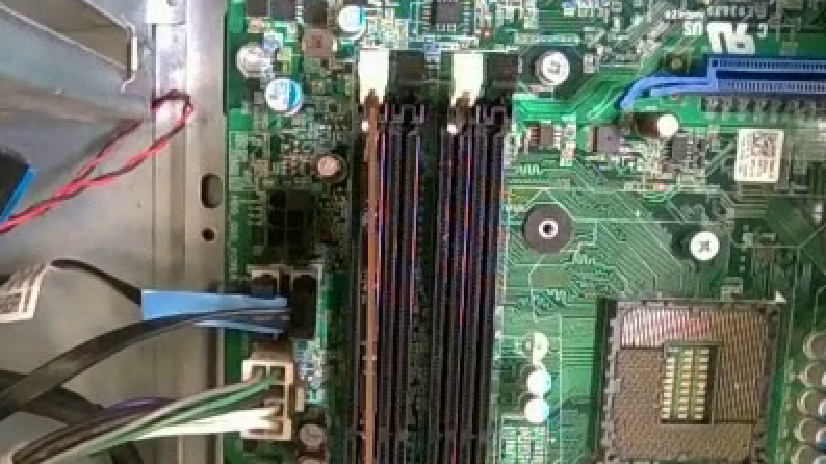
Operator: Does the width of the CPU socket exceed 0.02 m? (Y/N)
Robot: Y.
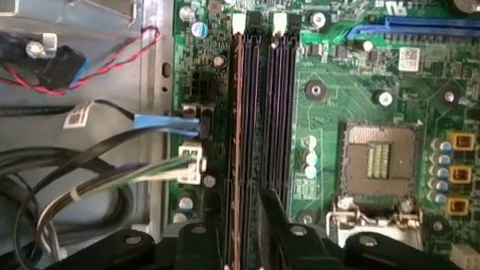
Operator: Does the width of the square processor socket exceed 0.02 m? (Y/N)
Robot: Y.
